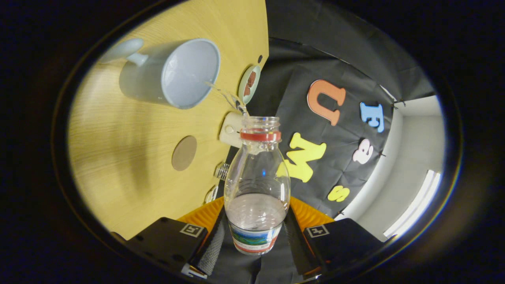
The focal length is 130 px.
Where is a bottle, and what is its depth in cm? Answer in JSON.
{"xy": [257, 184], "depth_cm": 9.1}
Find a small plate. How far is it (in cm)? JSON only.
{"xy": [255, 68], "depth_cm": 47.1}
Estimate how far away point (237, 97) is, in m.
0.51
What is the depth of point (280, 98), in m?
0.75
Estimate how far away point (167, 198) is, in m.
0.28
